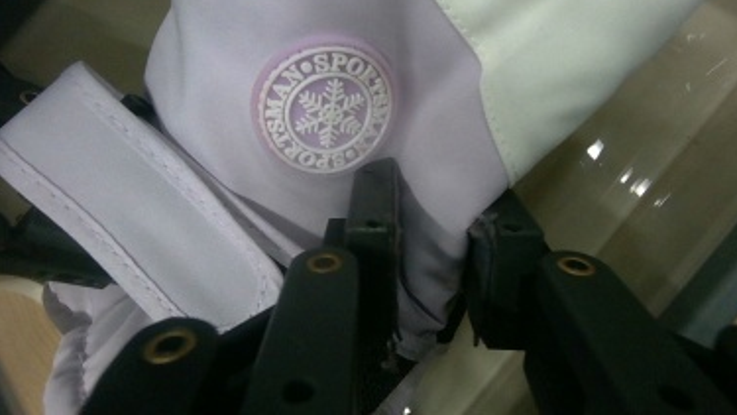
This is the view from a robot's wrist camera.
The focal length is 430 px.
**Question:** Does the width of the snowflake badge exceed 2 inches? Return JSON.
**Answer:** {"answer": false}

